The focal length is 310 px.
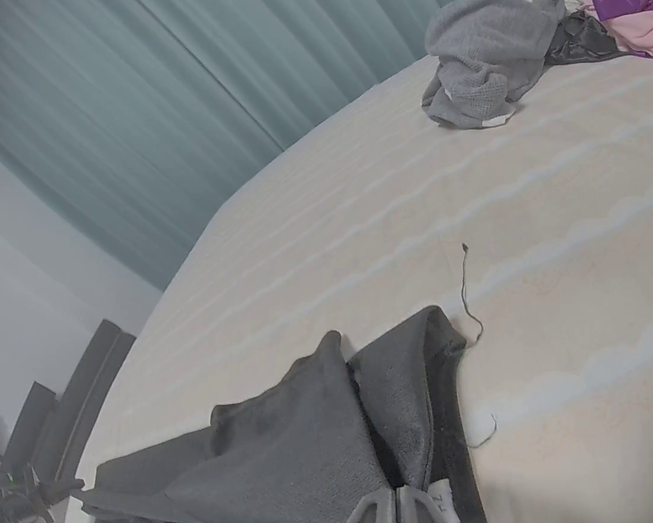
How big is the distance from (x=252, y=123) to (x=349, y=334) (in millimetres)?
1641

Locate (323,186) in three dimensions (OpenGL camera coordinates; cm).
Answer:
(-0.6, 12.3, -51.7)

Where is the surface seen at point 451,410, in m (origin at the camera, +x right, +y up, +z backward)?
(0.057, -0.068, -0.123)

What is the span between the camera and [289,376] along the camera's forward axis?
0.212m

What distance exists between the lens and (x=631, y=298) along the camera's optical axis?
9.9 cm

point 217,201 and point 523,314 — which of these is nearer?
point 523,314

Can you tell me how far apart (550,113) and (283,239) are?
0.369m

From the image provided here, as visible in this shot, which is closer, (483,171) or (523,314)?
(523,314)

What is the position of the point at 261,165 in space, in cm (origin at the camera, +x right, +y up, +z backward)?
(-36.3, 53.4, -174.4)

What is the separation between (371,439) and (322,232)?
0.936ft

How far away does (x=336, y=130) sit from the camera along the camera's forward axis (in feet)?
2.795

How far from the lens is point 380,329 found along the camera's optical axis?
0.653ft

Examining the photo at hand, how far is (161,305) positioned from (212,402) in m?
0.772

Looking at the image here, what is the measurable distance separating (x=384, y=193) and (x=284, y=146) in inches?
57.01

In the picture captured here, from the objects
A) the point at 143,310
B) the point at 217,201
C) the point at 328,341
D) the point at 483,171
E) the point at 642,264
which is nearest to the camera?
the point at 642,264

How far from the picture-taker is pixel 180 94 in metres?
1.539

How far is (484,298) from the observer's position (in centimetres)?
15.9

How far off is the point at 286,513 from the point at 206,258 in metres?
0.787

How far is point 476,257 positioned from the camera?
7.26 inches

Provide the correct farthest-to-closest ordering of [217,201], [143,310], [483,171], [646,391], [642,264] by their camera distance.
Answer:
1. [143,310]
2. [217,201]
3. [483,171]
4. [642,264]
5. [646,391]

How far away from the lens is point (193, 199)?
6.418ft

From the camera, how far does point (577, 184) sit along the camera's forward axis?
0.546 ft

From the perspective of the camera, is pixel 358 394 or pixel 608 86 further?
pixel 608 86
